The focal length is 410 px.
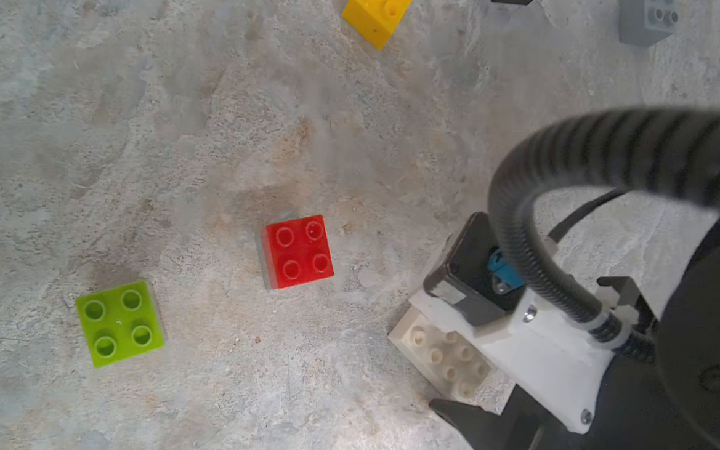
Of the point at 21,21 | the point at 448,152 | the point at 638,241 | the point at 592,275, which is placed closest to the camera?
the point at 21,21

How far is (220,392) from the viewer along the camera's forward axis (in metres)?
0.216

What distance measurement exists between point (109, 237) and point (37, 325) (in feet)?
0.178

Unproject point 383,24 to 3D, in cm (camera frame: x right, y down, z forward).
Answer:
(1.1, -10.8, 26.9)

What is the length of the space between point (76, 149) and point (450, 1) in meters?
0.251

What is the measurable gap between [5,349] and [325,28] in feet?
0.798

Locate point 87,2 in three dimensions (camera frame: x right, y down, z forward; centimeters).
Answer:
(-14.1, -10.6, 22.0)

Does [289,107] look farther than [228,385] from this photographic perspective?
Yes

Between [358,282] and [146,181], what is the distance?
0.436 feet

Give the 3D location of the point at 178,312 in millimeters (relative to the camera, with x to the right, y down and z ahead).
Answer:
(-100, 45, 214)

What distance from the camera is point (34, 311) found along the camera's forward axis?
0.187m

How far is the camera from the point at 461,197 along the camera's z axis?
29.8cm

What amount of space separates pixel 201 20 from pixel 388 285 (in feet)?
0.593

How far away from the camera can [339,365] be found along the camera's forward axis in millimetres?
246

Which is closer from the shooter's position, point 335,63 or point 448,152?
point 335,63

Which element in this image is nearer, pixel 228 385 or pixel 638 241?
pixel 228 385

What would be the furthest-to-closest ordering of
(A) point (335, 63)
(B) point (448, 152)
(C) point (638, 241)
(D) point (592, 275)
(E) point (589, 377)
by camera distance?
1. (C) point (638, 241)
2. (D) point (592, 275)
3. (B) point (448, 152)
4. (A) point (335, 63)
5. (E) point (589, 377)

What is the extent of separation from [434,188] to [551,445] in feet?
0.528

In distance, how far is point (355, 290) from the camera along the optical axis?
0.257m

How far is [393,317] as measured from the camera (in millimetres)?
265

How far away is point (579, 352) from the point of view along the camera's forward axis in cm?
17.3

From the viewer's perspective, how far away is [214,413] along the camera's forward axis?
213 millimetres

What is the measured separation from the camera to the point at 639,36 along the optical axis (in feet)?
1.217
